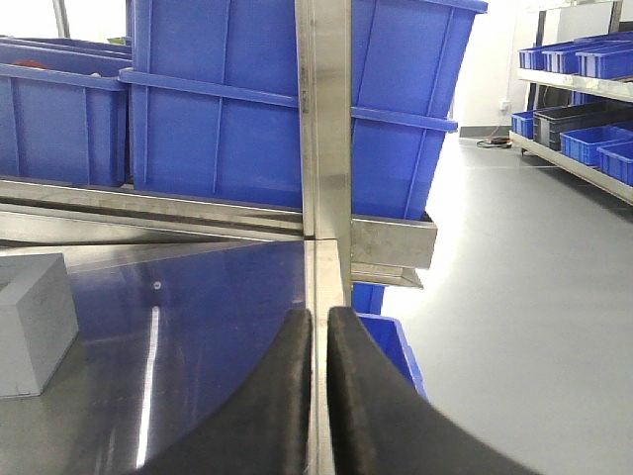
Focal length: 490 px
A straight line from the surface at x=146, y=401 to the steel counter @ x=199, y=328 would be 98 mm long.
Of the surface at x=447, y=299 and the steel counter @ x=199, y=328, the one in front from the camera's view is the steel counter @ x=199, y=328.
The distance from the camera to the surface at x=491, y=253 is 2425 mm.
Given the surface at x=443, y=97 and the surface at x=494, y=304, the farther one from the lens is the surface at x=494, y=304.
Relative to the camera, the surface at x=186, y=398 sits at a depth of 365 mm.
